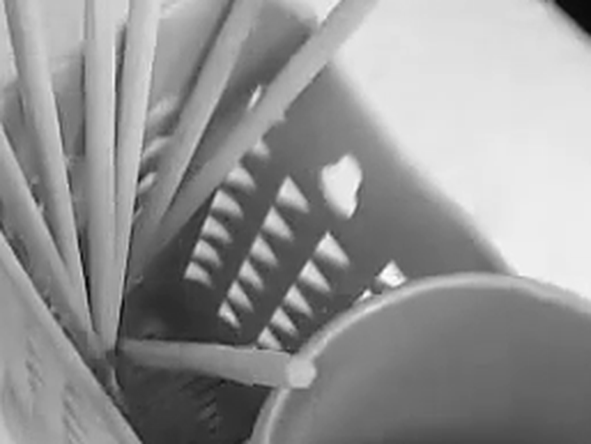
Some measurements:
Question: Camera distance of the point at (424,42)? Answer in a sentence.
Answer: The camera sees the point at (424,42) at a depth of 397 mm.

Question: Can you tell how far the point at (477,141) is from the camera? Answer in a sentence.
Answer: The estimated depth of the point at (477,141) from the camera is 388 mm.

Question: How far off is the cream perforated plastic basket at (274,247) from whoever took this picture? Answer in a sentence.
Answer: The photo places the cream perforated plastic basket at (274,247) at a depth of 269 mm.

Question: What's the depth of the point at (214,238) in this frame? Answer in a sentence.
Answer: Along the camera's viewing axis, the point at (214,238) is 286 mm out.

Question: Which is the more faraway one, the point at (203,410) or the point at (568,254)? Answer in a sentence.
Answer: Checking the point at (203,410) against the point at (568,254), the farther from the camera turns out to be the point at (568,254).

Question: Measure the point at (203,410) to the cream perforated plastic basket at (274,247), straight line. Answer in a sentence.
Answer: The distance from the point at (203,410) to the cream perforated plastic basket at (274,247) is 78 mm.

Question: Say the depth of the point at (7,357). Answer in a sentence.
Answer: The point at (7,357) appears at a camera distance of 295 mm.

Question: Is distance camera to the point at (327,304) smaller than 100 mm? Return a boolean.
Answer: False

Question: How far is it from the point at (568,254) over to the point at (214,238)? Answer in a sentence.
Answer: The actual distance between the point at (568,254) and the point at (214,238) is close to 153 mm.

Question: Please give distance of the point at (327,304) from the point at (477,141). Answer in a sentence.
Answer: The actual distance between the point at (327,304) and the point at (477,141) is close to 143 mm.

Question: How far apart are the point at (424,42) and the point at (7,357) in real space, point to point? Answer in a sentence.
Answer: distance from the point at (424,42) to the point at (7,357) is roughly 196 mm

